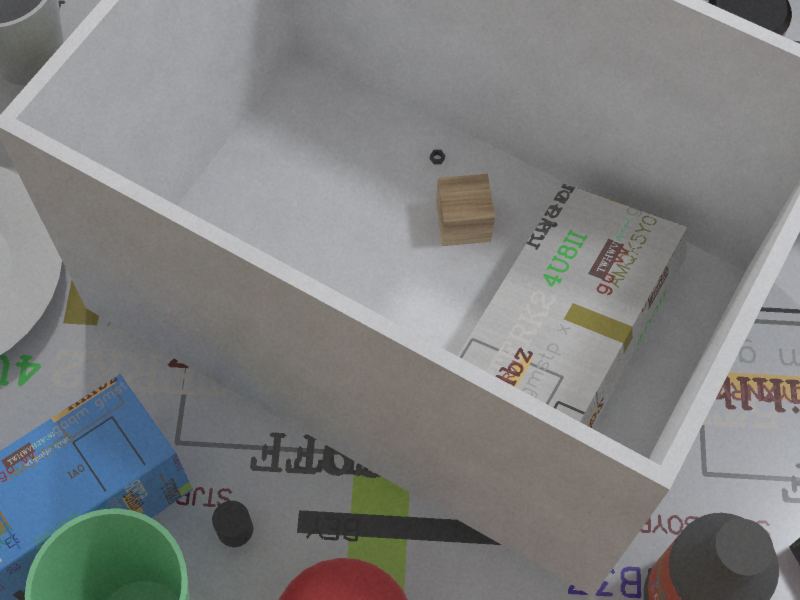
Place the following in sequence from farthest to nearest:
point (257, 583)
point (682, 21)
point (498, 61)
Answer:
1. point (498, 61)
2. point (257, 583)
3. point (682, 21)

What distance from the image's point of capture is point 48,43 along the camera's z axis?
87.0 cm

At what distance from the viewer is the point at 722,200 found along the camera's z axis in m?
0.79

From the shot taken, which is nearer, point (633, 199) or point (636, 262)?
point (636, 262)

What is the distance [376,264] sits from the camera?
836 mm

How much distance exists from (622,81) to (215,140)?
0.29m

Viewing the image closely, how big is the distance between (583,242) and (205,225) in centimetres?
29.3

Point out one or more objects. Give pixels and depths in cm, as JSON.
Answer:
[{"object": "bottle", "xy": [716, 562], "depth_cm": 63.7}, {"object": "block", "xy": [465, 209], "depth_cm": 81.7}]

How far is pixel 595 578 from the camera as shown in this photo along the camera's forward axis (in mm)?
710

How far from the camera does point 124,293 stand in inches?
29.38

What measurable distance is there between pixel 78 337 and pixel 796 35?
1.887 ft

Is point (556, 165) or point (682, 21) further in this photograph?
point (556, 165)

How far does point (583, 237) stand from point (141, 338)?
0.30 metres

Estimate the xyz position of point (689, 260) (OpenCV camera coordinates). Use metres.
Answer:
(0.199, -0.027, 0.841)

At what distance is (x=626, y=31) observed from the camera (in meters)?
0.70

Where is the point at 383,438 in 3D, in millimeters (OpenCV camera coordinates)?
(-10, 80, 707)

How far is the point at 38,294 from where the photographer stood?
31.92 inches

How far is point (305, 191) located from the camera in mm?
861
